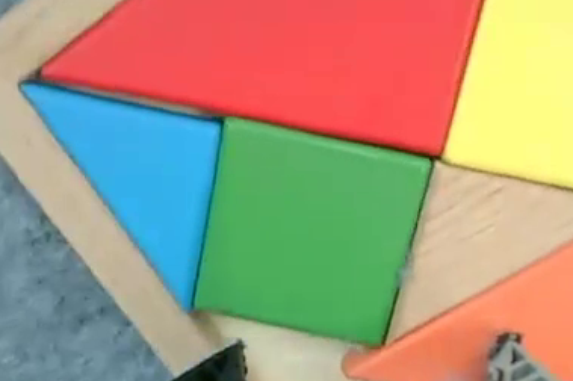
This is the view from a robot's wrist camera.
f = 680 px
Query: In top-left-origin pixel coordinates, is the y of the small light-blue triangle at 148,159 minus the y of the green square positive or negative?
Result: Negative
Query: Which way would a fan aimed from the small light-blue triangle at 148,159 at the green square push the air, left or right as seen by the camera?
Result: Right
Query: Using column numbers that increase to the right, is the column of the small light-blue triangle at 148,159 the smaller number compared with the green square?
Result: Yes
